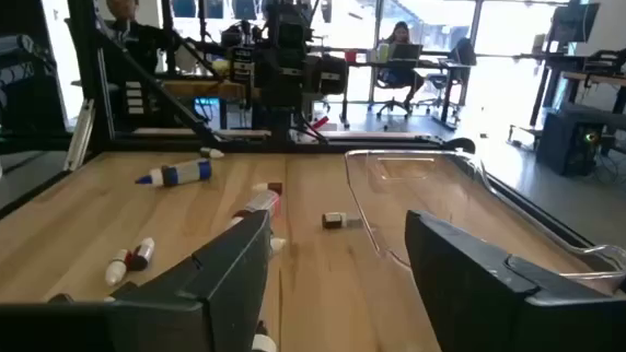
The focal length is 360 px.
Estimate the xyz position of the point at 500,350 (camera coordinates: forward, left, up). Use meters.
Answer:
(0.064, -0.034, -0.031)

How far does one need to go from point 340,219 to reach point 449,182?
0.271 meters

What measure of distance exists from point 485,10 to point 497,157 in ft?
6.327

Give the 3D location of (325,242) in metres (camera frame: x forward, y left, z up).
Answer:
(0.445, -0.016, -0.082)

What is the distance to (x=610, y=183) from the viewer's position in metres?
3.069

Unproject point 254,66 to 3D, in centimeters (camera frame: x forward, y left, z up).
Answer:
(54.4, 9.0, 16.9)

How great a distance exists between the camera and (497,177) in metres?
0.651

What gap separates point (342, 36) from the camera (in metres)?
4.331

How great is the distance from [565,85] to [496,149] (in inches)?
38.72

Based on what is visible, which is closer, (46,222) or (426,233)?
(426,233)

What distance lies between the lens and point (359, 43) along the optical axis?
4.362m

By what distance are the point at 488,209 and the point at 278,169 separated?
0.362 m

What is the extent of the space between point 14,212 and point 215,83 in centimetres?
147.2

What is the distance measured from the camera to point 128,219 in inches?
18.73

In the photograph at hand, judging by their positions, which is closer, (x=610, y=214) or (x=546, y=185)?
(x=610, y=214)

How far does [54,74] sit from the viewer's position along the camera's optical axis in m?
1.014

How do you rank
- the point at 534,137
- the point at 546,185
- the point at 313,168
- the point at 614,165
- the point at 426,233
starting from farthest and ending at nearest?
the point at 534,137, the point at 614,165, the point at 546,185, the point at 313,168, the point at 426,233

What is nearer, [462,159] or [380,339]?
[380,339]

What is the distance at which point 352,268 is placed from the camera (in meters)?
0.397

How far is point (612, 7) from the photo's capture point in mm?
3538

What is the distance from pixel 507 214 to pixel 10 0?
8.366ft

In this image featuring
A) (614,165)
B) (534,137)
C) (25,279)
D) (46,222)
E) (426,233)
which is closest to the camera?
(426,233)

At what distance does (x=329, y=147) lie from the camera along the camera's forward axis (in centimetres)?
77.4
